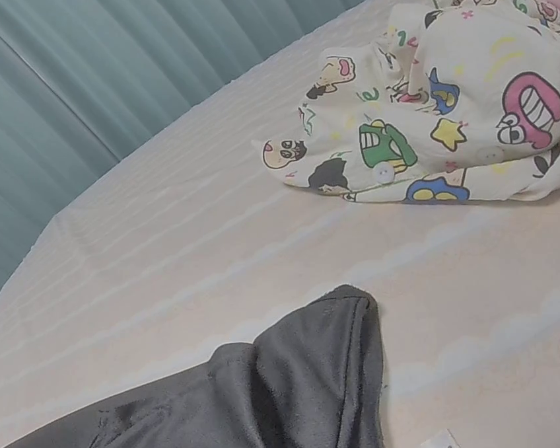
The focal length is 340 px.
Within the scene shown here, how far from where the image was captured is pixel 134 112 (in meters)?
1.480

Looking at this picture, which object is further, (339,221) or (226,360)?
(339,221)

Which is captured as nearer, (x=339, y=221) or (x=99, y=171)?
(x=339, y=221)

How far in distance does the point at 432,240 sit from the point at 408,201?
0.041m

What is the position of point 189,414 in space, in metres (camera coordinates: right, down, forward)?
(-0.048, 0.110, 0.175)

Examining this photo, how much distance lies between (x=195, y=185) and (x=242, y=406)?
1.321ft

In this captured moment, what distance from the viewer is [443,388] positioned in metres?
0.147

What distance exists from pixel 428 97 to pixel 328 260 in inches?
6.22

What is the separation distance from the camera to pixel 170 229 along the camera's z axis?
1.423ft

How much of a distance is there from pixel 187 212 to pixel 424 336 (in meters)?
0.347

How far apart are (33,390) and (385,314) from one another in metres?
0.369

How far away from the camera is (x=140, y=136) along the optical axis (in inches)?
60.40

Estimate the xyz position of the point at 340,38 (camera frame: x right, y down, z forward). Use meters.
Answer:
(0.153, -0.418, 0.795)

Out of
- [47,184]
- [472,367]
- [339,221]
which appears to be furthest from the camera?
[47,184]

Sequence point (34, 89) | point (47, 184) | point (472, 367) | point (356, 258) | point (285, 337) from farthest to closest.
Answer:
point (47, 184)
point (34, 89)
point (356, 258)
point (285, 337)
point (472, 367)

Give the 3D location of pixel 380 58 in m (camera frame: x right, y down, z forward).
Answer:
(0.091, -0.142, 0.304)

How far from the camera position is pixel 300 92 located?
1.974 ft

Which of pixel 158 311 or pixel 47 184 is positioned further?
pixel 47 184

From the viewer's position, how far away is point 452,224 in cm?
22.3

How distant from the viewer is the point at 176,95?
1.484 meters

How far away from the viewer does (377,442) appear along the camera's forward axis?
0.128 metres

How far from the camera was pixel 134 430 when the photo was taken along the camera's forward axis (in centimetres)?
17.3

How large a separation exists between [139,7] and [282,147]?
136.9 cm
